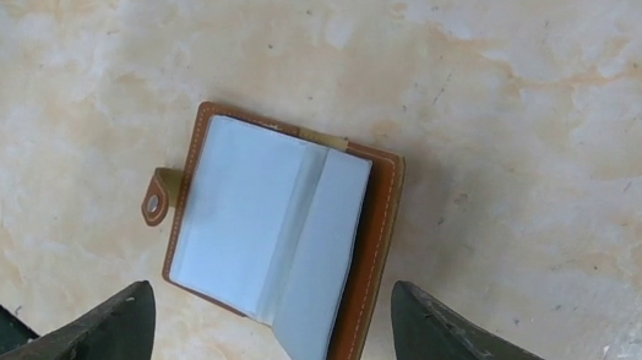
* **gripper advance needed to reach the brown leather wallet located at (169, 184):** 12 centimetres
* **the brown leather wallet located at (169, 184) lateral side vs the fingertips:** Left
